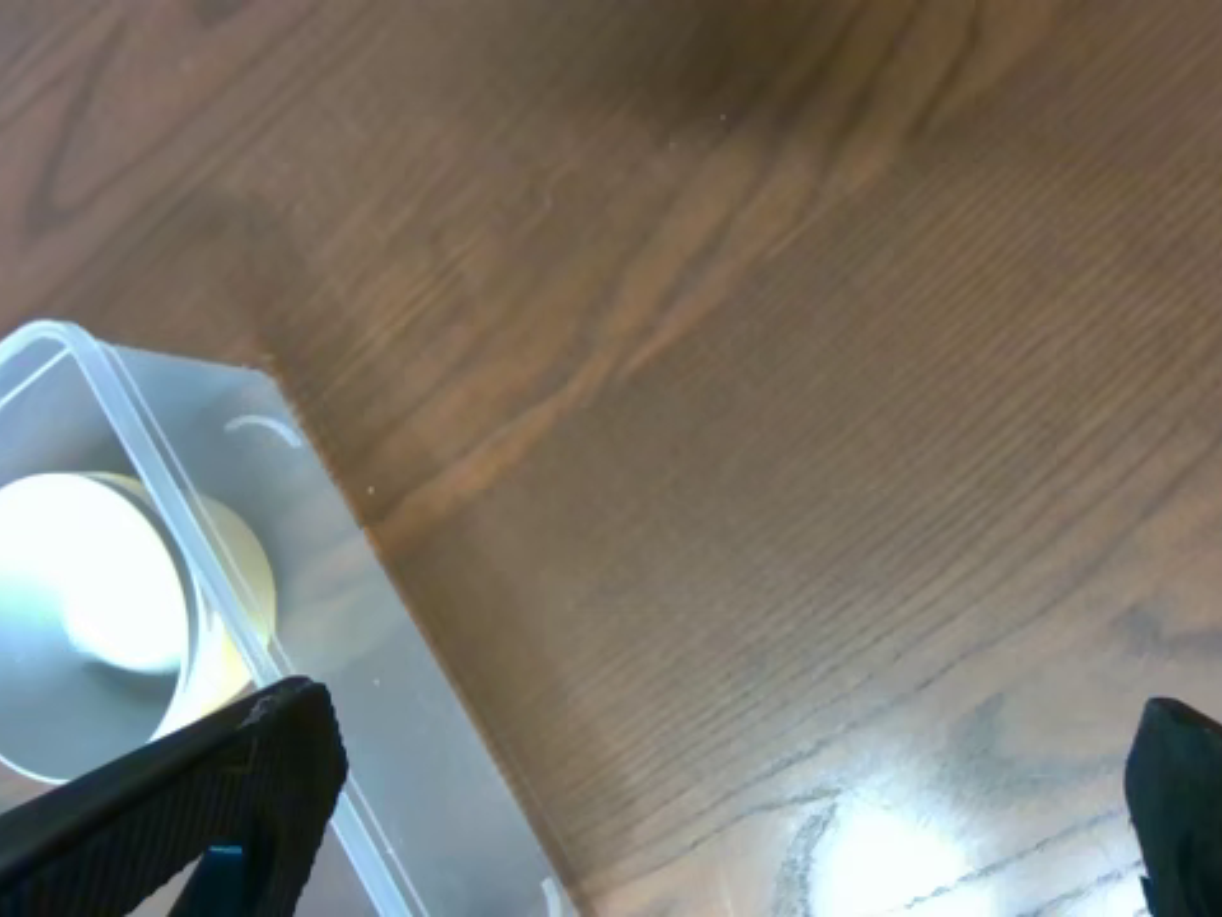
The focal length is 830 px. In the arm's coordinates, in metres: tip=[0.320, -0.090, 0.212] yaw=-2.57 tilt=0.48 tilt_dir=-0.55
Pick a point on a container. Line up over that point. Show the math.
Container: at (64, 403)
Where the gripper would land: (857, 545)
Offset right in the picture ≈ -0.294 m
Offset up in the picture ≈ 0.053 m
Picture right, in the arm's axes = (cos(yaw), sin(yaw)) = (cos(-2.57), sin(-2.57)) = (-0.841, -0.541)
Picture up, in the arm's axes = (-sin(yaw), cos(yaw)) = (0.541, -0.841)
Move = offset right * picture right + offset up * picture up = -0.294 * (-0.841, -0.541) + 0.053 * (0.541, -0.841) = (0.276, 0.114) m
Goal = tip + move = (0.320, -0.090) + (0.276, 0.114) = (0.596, 0.024) m
Distance to move = sqrt(0.276^2 + 0.114^2) = 0.299 m
Lined up before moving (within 0.02 m)? 0.299 >= 0.02, so no
